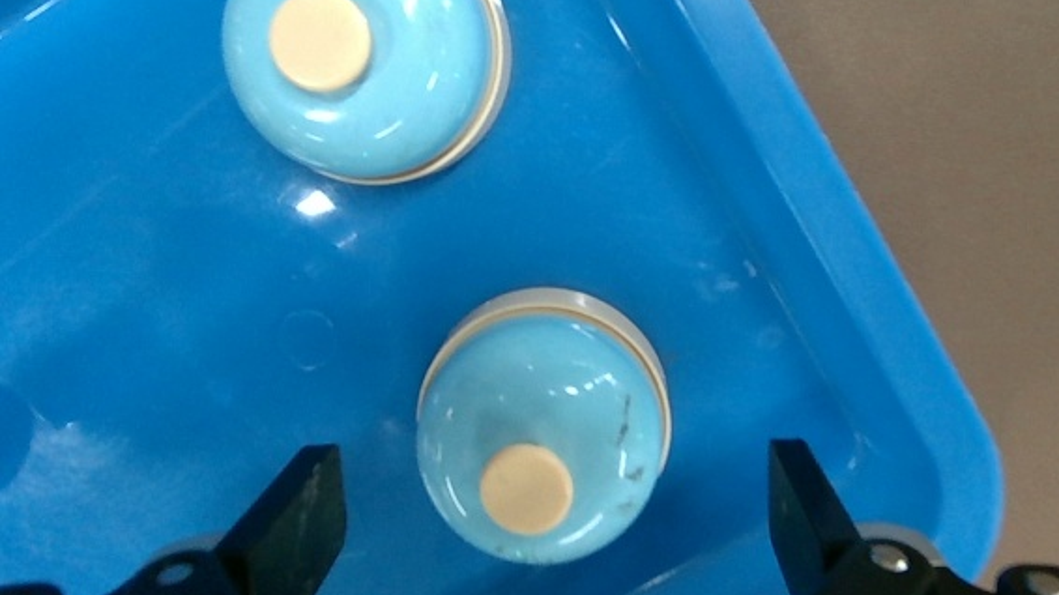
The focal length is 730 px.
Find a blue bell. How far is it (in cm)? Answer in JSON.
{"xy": [539, 425], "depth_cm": 15.8}
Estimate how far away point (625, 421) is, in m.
0.163
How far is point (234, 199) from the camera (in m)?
0.189
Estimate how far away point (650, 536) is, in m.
0.200
